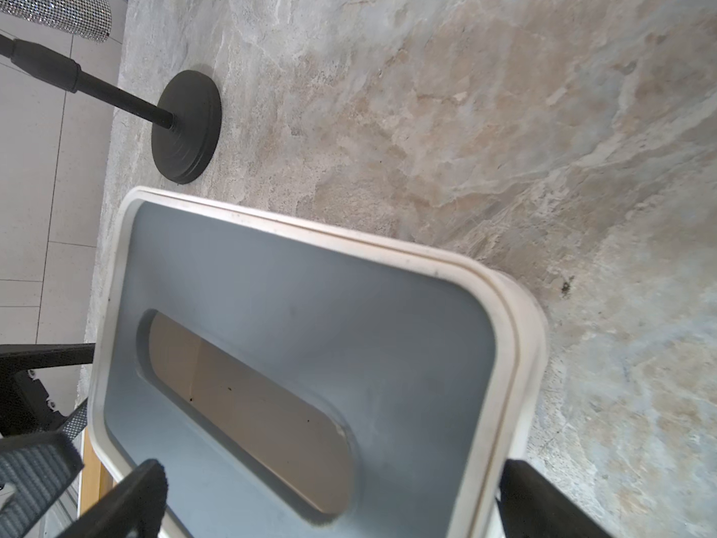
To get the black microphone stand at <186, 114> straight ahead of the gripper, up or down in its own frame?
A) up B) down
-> A) up
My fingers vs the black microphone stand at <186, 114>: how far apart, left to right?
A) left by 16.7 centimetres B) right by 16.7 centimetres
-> A) left by 16.7 centimetres
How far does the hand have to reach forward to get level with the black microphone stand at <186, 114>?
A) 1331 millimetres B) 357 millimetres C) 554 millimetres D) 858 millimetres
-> B) 357 millimetres
